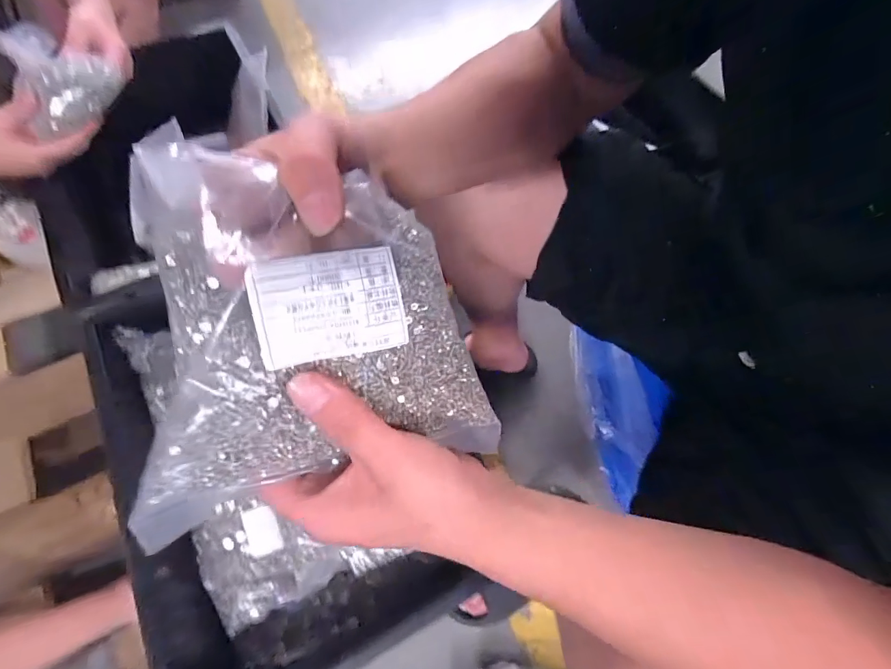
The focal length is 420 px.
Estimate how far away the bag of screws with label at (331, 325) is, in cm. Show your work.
Opposite edges: (165, 125), (165, 546)
True size ~ 21.2 cm
Apparent size = 546 - 125 = 421 px
Depth = focal length * true size / apparent size = 420 * 21.2 / 421 = 21.1 cm
